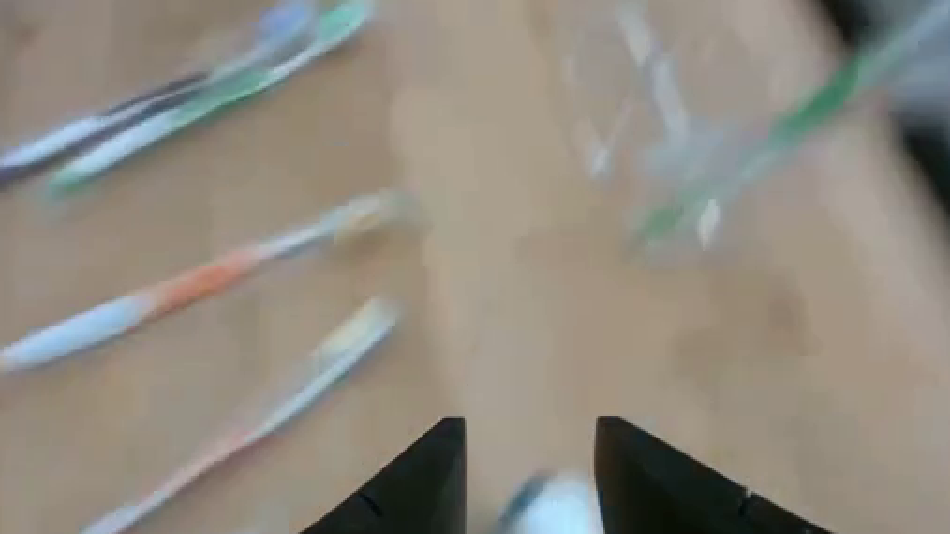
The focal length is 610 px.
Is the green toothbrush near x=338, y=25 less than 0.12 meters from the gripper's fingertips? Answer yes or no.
No

